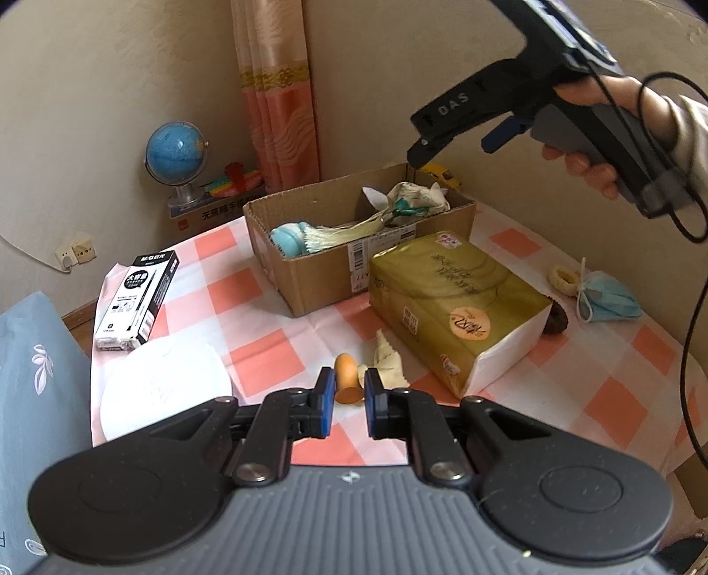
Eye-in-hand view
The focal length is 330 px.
Of point column 557, row 361 and point column 317, row 65, the lower depth value goes to point column 557, row 361.
The distance from point column 324, row 128 to point column 317, row 65 is 19.0 cm.
The depth of point column 128, row 256 is 112.2 cm.
In the comparison between point column 183, row 349 and point column 324, row 128, the closer to the camera is point column 183, row 349.
